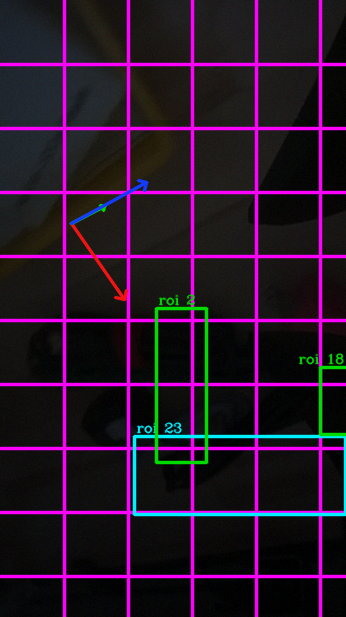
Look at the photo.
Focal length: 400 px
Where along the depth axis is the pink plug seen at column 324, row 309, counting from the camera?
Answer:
approx. 7.4 in
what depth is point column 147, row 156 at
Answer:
approx. 6.0 in
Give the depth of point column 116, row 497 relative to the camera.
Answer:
approx. 13.8 in
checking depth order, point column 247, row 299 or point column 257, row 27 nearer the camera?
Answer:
point column 257, row 27
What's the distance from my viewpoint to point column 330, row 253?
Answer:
approx. 8.0 in
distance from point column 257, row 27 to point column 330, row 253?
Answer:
approx. 4.2 in
